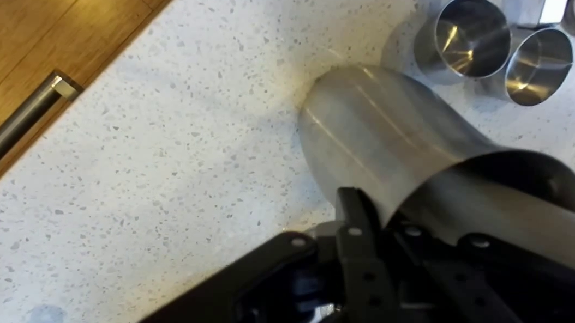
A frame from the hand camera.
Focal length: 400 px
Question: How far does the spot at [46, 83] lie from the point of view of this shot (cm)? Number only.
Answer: 29.9

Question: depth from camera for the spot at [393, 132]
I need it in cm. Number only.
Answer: 16.8

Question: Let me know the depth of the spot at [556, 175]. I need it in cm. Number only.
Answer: 16.3

